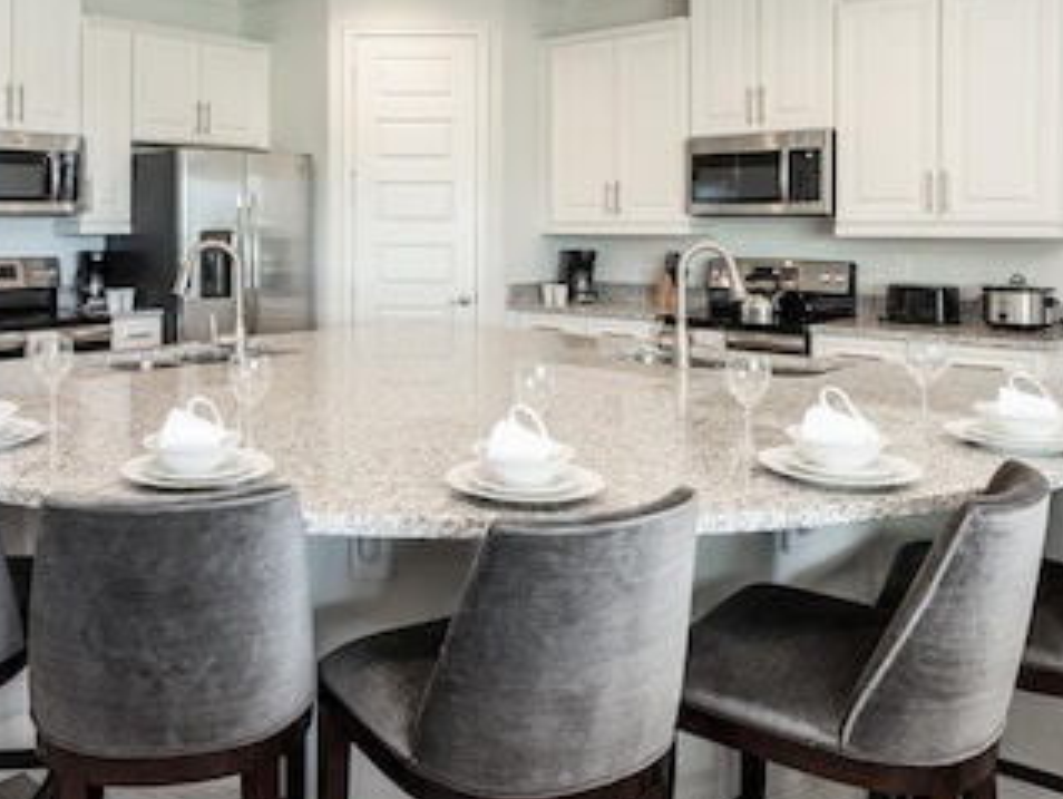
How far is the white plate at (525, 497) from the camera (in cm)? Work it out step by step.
Edge pixels: (446, 484), (605, 487)
True span ≈ 24.3 cm
Span in pixels = √((605 - 446)² + (487 - 484)²) = 159 px
Focal length ≈ 1050 px
Depth = focal length × true span / span in pixels = 1050 × 24.3 / 159 = 160.5 cm
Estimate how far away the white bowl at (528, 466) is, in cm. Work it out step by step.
Edge pixels: (476, 468), (568, 468)
True span ≈ 14.0 cm
Span in pixels = 568 - 476 = 92 px
Depth = focal length × true span / span in pixels = 1050 × 14.0 / 92 = 159.8 cm
